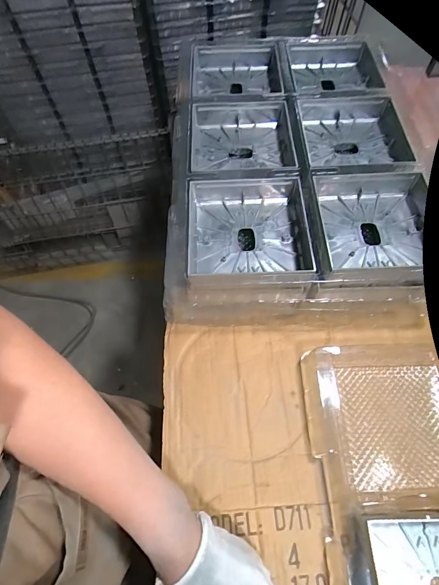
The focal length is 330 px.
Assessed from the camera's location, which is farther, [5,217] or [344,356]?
[5,217]

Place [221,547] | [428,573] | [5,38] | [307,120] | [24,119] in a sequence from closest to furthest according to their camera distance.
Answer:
[221,547]
[428,573]
[307,120]
[5,38]
[24,119]

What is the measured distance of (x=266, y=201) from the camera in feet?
1.406

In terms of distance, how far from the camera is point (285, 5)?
99.7cm

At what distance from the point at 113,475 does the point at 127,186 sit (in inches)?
37.68

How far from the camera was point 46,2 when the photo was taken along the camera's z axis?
821mm

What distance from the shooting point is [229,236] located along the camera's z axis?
0.400 metres

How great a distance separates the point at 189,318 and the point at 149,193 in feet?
2.443

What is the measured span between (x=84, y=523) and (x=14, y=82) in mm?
1104

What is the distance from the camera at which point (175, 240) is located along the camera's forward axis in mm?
432

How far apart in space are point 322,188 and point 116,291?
1.050m

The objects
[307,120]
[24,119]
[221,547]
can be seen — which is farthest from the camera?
[24,119]

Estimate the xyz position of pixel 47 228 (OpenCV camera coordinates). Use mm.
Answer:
(-607, -227, 1152)

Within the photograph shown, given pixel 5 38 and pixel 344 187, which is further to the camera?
pixel 5 38

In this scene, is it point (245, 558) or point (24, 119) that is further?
point (24, 119)

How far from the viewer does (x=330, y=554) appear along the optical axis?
317 millimetres

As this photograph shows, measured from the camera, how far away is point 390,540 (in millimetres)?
318

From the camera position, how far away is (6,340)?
24.7 centimetres

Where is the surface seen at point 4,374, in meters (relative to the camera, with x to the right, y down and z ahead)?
(-0.158, 0.060, 0.240)

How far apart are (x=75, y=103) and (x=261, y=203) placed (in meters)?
0.892

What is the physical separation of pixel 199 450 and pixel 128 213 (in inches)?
36.57

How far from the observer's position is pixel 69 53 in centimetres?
88.0

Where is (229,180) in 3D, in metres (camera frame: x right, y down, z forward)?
(0.012, -0.140, 0.407)
